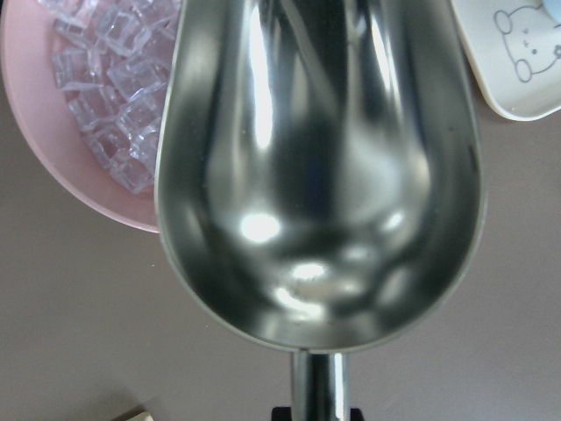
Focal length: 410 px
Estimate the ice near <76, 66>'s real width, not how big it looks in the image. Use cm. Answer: 2.7
